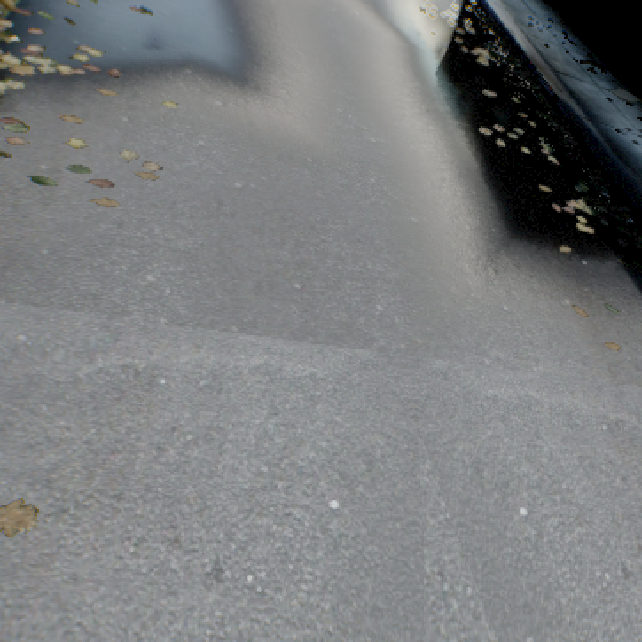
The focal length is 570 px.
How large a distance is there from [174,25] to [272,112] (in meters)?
1.94

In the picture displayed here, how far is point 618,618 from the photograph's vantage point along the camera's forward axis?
315cm

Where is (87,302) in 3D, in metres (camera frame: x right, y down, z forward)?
(-1.45, -0.12, 3.77)

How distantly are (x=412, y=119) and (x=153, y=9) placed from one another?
341 cm

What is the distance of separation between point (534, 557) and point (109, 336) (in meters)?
2.92

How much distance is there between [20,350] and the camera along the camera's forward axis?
11.2ft

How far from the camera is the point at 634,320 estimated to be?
543 centimetres

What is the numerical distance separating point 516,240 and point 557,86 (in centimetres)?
533

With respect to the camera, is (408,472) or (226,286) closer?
(408,472)

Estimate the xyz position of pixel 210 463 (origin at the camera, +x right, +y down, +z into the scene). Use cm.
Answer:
(-59, 79, 320)

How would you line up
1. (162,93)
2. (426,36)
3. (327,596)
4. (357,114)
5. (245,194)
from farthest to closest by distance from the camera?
(426,36), (357,114), (162,93), (245,194), (327,596)

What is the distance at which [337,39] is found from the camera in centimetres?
840

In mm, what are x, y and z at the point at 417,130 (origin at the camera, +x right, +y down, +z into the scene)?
(1237, -2387, 7042)

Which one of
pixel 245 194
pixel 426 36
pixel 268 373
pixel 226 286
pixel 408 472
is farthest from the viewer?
pixel 426 36

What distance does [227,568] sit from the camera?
9.31 feet

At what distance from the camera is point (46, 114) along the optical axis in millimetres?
5054

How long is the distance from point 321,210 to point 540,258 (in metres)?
2.36

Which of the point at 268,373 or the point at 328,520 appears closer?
the point at 328,520

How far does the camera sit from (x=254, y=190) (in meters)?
5.13

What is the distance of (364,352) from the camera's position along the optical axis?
4111 mm

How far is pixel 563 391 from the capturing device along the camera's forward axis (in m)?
4.40

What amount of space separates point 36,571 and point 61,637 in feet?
1.03
